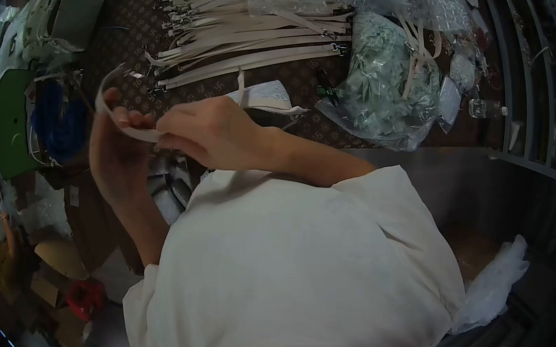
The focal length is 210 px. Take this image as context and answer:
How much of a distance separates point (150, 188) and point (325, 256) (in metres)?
1.29

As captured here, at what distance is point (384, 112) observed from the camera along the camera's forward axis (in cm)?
48.2

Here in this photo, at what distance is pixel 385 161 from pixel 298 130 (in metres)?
1.19

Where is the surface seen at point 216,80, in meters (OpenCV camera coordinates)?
(-0.151, -0.226, 0.470)

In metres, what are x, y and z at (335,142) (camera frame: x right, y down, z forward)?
(0.149, -0.081, 0.537)

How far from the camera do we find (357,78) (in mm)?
436

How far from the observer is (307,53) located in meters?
0.46

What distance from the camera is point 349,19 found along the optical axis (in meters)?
0.44

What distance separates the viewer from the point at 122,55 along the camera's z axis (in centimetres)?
41.5

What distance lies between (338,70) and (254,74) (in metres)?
0.21

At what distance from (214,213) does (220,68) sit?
400 mm

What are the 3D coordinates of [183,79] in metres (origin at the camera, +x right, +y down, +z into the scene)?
(-0.238, -0.231, 0.456)

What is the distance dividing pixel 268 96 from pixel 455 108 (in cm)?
63.4

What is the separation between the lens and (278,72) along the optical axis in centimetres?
47.0

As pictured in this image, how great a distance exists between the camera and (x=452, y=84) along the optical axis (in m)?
0.49

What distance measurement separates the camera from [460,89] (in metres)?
0.50

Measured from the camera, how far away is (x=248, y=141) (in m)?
0.20

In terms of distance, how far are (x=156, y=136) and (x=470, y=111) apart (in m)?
0.95
